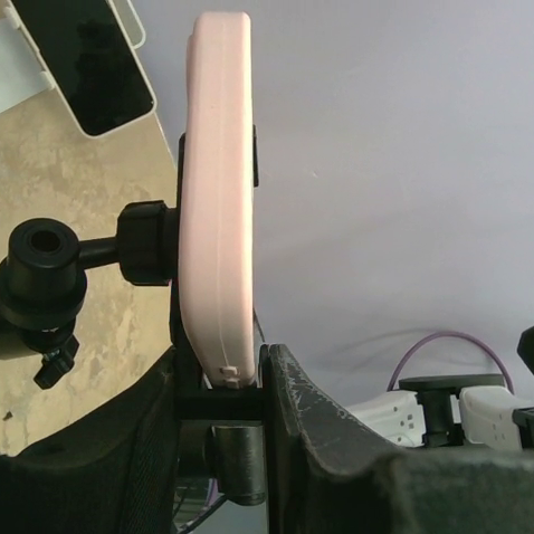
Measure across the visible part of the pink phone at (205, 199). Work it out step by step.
Physical size ≈ 1.2 cm
Edges: (180, 200), (252, 199)
Size in pixels = √((252 - 180)² + (200 - 199)²) = 72 px
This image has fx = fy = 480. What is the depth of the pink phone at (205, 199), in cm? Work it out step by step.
Depth = focal length × physical size / size in pixels = 480 × 1.2 / 72 = 8.0 cm
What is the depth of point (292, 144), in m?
0.65
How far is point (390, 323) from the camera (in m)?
0.72
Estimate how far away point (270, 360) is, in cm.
12.8
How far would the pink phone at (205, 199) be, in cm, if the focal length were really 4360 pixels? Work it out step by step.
Depth = focal length × physical size / size in pixels = 4360 × 1.2 / 72 = 72.7 cm
